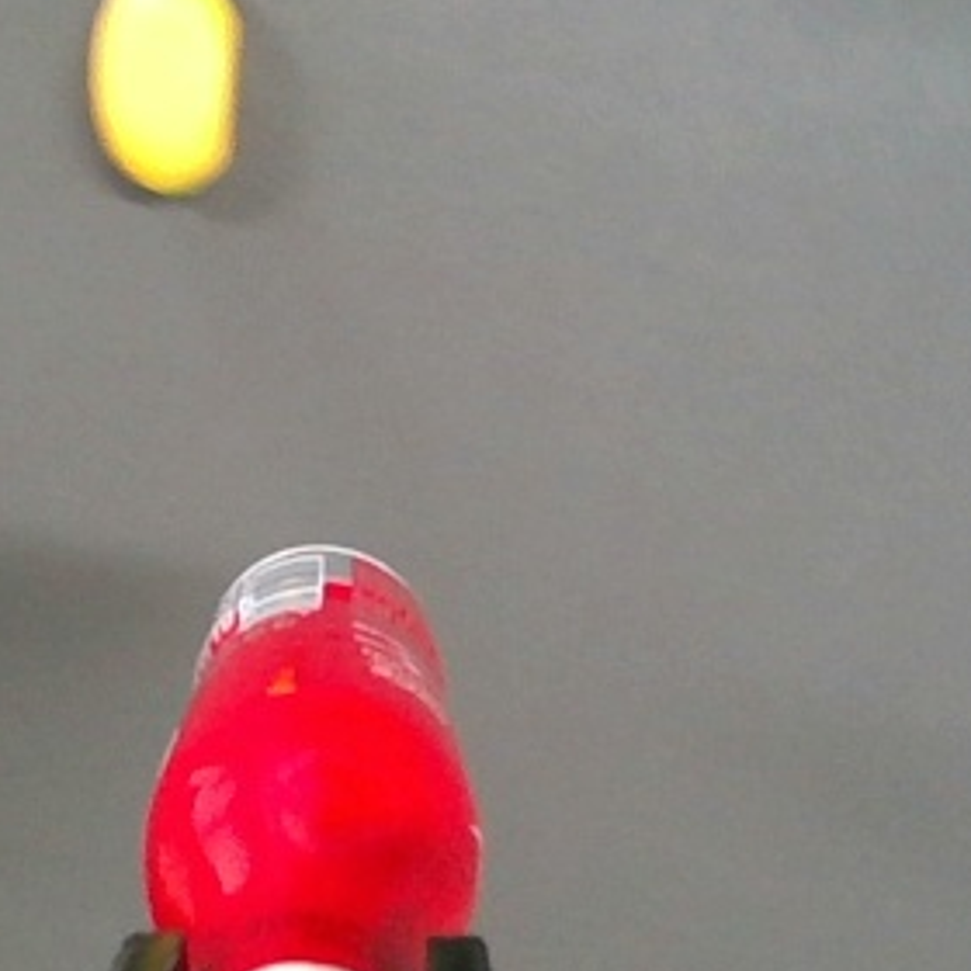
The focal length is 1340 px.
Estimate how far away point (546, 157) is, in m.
0.540
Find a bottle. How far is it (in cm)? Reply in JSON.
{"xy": [306, 816], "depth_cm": 17.1}
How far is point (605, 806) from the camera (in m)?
0.610
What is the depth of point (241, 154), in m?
0.534
